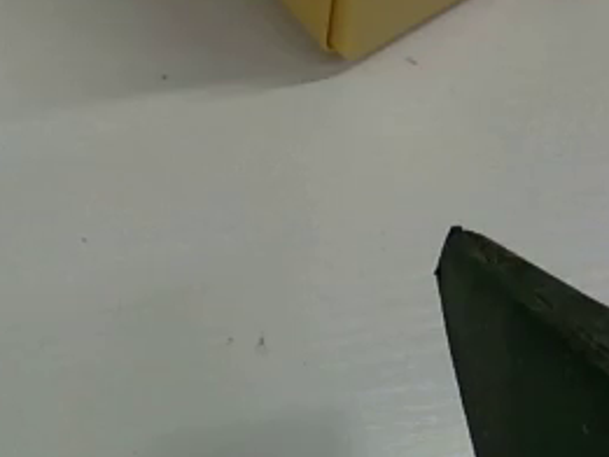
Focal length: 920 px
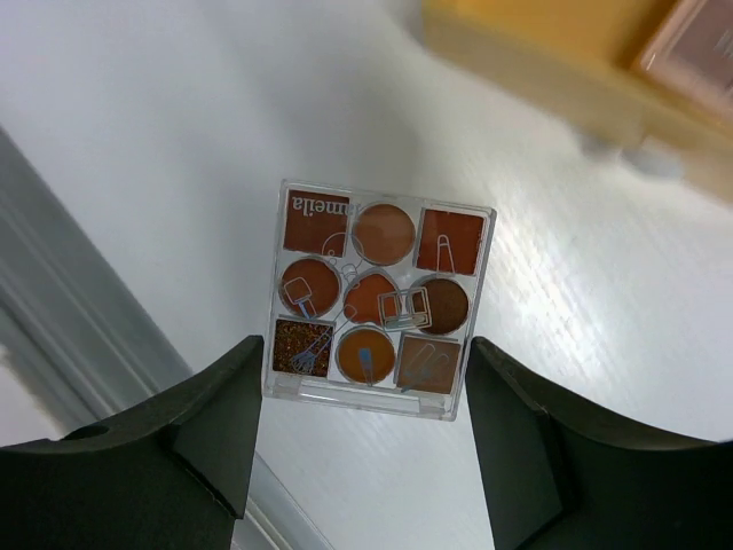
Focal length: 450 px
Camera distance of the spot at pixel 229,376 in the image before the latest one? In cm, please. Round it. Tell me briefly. Looks like 22cm.
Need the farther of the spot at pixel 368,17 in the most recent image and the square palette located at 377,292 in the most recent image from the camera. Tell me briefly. The spot at pixel 368,17 in the most recent image sits farther back.
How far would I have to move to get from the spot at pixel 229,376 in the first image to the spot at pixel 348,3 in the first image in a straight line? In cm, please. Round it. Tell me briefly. That's roughly 10cm.
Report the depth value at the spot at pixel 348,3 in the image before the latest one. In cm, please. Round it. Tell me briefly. Roughly 23cm from the viewpoint.
